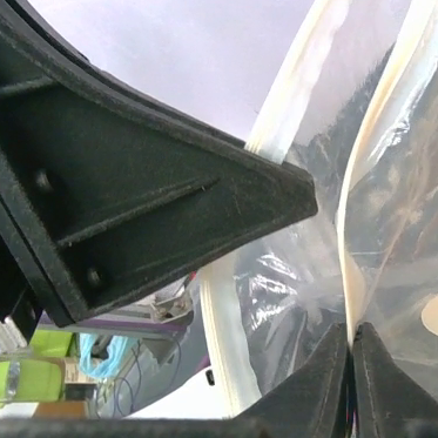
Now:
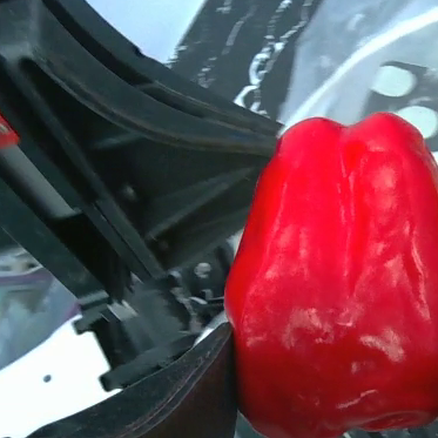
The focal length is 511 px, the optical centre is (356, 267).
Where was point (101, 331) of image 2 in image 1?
hidden
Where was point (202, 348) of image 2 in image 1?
on the gripper
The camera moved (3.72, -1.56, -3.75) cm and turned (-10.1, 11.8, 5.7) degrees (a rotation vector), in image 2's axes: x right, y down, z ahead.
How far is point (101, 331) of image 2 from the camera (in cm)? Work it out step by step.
In image 1: hidden, so can't triangulate
Depth by eye ≈ 35.0 cm
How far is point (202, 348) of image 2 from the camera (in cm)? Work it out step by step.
In image 1: it moves with the camera, so can't triangulate
Depth by eye ≈ 11.9 cm
